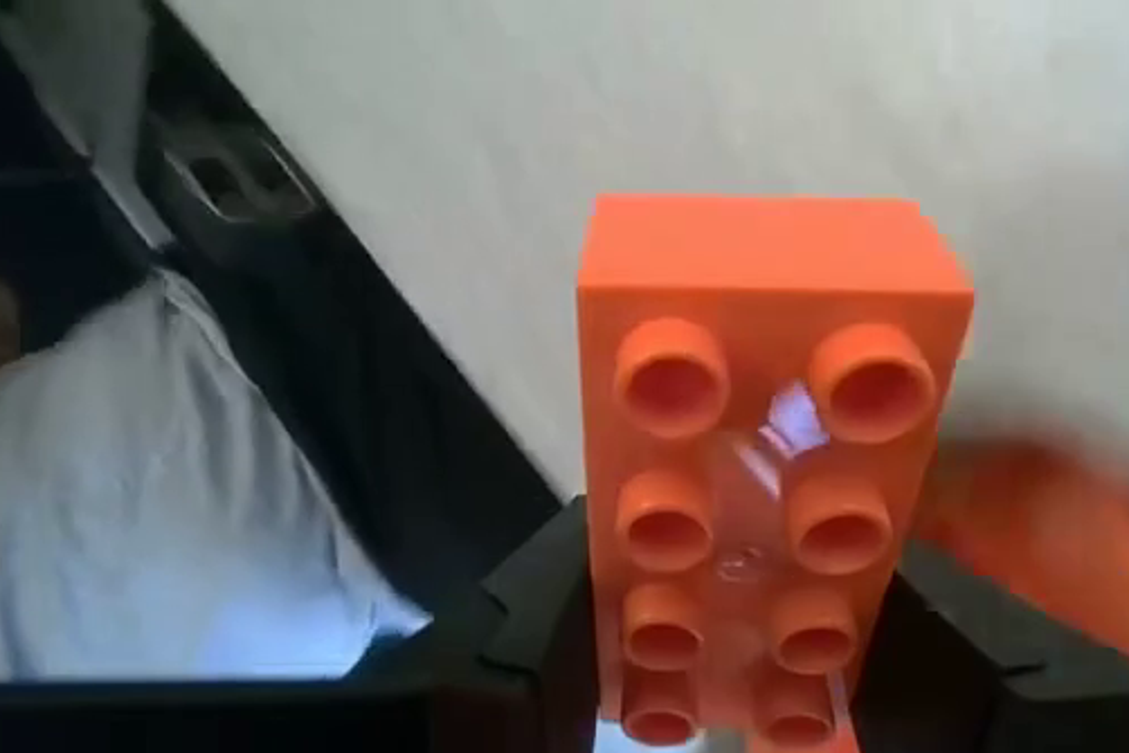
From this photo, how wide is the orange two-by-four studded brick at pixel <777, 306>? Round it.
Around 0.03 m.
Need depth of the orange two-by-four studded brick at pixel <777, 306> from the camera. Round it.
Around 0.06 m.
